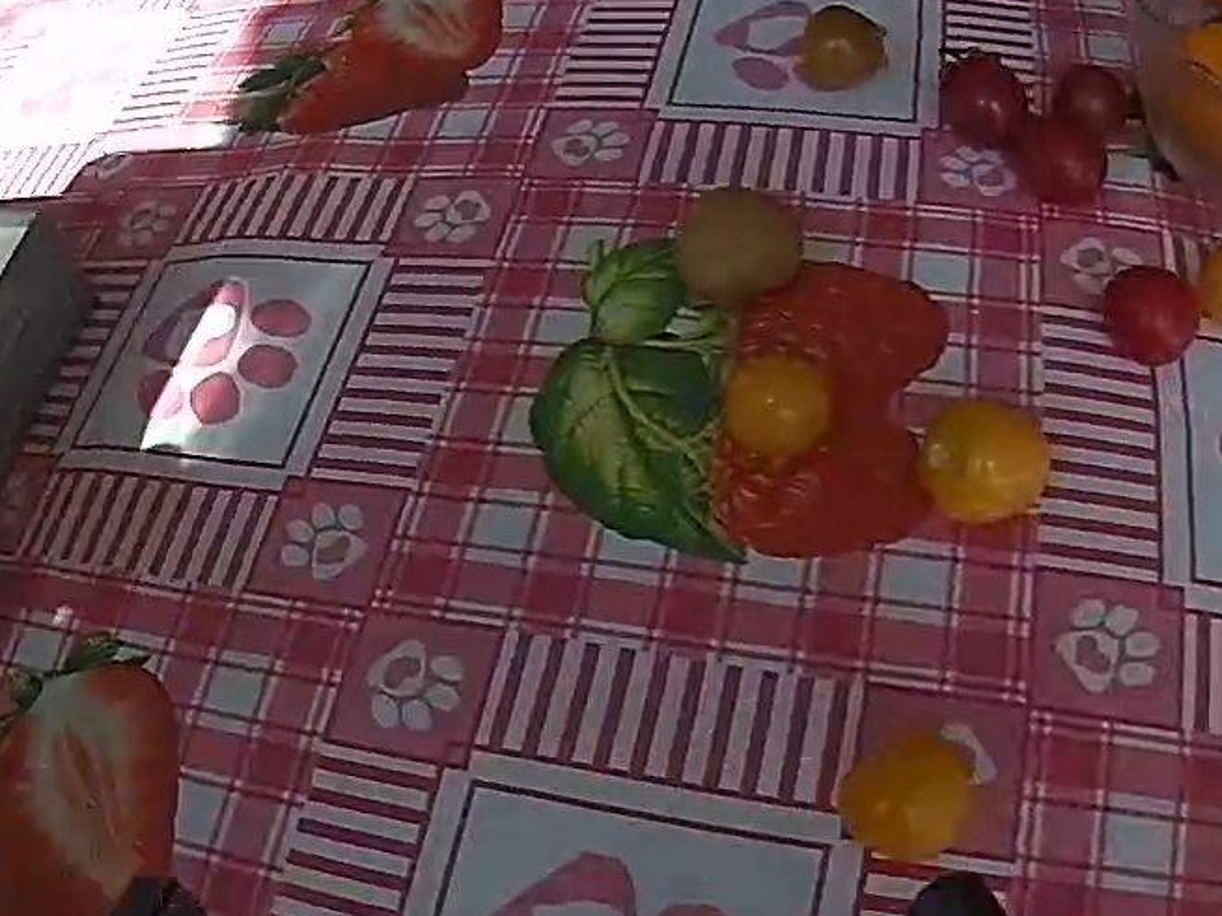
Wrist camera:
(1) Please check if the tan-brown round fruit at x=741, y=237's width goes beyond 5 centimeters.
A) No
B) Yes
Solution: A
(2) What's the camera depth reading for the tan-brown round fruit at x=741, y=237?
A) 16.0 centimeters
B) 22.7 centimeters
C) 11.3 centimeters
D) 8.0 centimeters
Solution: B
